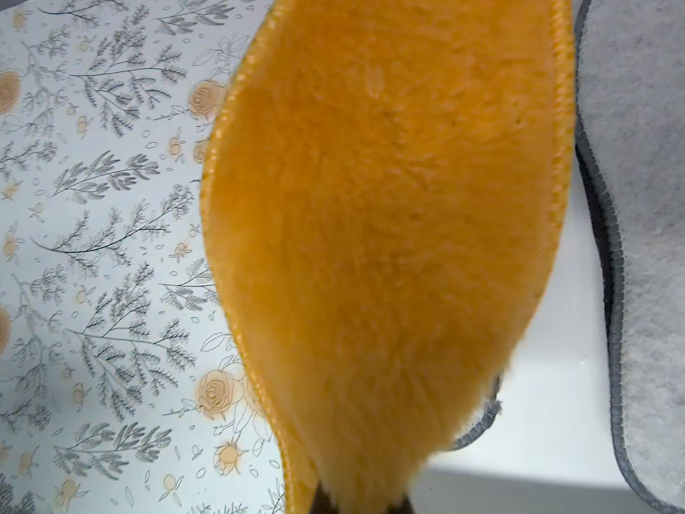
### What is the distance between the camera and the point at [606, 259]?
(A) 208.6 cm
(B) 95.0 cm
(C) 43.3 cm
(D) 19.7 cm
D

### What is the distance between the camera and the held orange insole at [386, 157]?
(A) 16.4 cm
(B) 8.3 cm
B

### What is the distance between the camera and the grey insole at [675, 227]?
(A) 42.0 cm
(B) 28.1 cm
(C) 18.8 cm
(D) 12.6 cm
C

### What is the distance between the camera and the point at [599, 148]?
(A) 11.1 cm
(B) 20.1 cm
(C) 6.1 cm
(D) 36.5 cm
B

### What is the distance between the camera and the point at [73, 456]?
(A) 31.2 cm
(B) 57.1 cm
A

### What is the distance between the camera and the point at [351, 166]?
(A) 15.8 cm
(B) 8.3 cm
B

